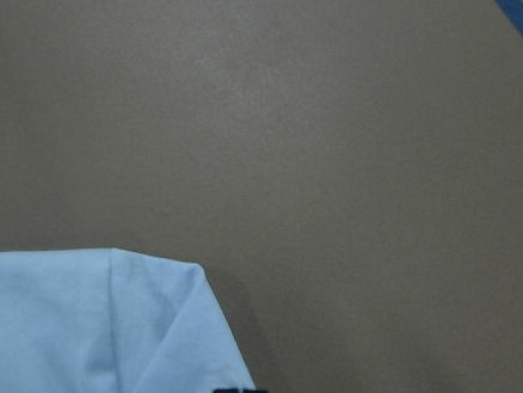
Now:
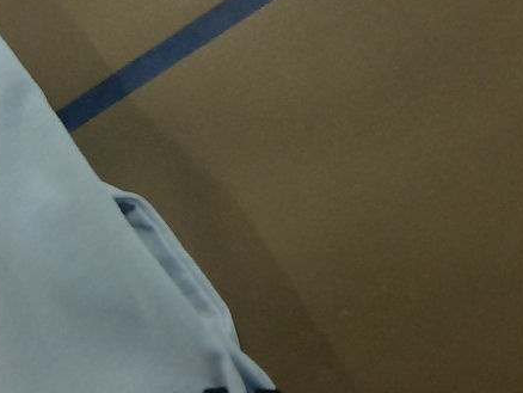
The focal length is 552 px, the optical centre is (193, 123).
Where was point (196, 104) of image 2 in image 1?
out of view
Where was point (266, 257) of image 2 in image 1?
out of view
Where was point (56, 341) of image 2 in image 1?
out of view
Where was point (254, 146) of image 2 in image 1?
out of view
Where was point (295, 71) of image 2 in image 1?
out of view
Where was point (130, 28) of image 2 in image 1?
out of view
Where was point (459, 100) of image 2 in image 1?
out of view
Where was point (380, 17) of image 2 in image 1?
out of view
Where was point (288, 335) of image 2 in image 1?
out of view
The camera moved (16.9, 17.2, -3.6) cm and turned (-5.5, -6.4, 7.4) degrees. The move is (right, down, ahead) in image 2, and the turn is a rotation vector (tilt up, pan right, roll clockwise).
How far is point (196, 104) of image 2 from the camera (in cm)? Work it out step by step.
In image 1: out of view, so can't triangulate
Depth by eye ≈ 18.8 cm
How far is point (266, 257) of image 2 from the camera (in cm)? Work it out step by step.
In image 1: out of view, so can't triangulate
Depth by eye ≈ 17.1 cm
